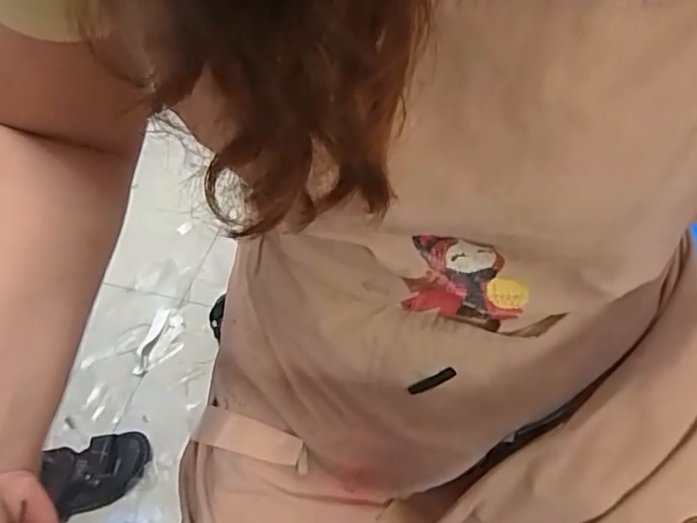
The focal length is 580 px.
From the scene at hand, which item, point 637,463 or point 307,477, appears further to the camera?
point 307,477

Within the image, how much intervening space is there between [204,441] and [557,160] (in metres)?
0.354

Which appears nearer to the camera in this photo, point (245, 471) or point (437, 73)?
point (437, 73)

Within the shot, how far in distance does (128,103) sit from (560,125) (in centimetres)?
25.7

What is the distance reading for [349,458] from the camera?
0.380m

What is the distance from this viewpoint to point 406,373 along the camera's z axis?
33.4 centimetres

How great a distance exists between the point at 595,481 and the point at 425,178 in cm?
24.3

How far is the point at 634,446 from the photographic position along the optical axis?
0.351 meters

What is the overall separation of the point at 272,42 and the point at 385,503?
12.23 inches

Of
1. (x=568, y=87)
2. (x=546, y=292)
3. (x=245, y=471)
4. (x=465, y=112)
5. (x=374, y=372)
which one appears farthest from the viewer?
(x=245, y=471)

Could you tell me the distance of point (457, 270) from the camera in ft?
0.920

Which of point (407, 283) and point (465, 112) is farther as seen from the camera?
point (407, 283)

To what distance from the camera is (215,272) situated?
4.169 ft

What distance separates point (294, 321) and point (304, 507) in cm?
13.3

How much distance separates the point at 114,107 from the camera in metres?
0.336

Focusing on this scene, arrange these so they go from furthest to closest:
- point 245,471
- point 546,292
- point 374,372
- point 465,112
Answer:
point 245,471 → point 374,372 → point 546,292 → point 465,112

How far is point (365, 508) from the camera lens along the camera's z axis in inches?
15.50

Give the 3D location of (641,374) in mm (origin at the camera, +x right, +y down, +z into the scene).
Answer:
(183, 71, 361)

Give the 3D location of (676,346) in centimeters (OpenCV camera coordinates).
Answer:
(20.8, 5.4, 36.5)

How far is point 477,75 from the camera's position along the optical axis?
19.3cm

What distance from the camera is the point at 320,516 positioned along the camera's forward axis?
1.289 feet

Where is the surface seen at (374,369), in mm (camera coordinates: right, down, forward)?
(16, 64, 345)

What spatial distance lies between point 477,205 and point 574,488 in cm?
22.9
